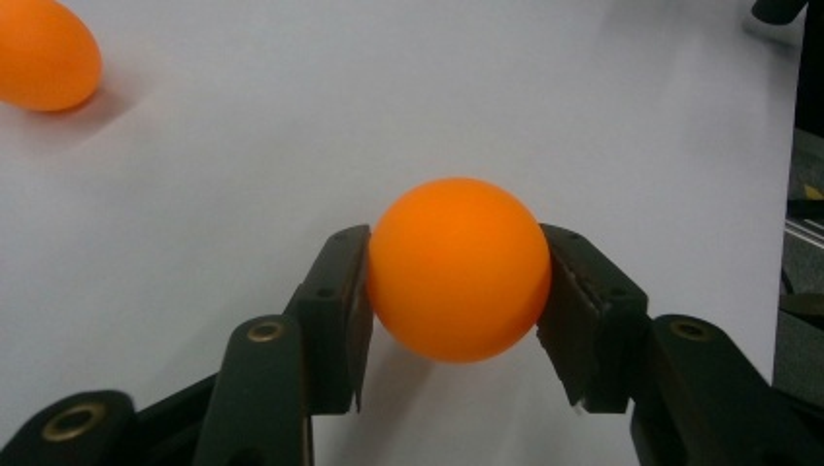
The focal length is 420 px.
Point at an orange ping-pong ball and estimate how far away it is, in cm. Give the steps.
Pixel: (459, 276)
Endpoints: (459, 179), (459, 362)
Span in the image = 362 - 179 = 183 px
True span ≈ 3.6 cm
Depth = focal length · true span / span in the image = 420 · 3.6 / 183 = 8.3 cm
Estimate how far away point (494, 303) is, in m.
0.08
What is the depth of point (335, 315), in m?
0.07
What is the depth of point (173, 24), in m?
0.20
